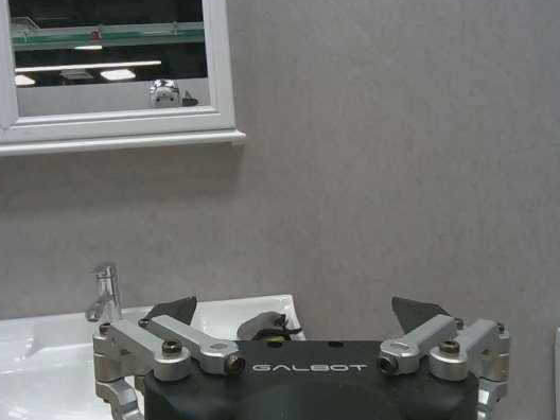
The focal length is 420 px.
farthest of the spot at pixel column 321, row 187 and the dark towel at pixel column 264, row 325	the spot at pixel column 321, row 187
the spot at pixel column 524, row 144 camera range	105.7 centimetres
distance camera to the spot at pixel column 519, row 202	106.7 centimetres
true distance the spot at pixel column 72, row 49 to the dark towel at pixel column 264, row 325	69.3 centimetres
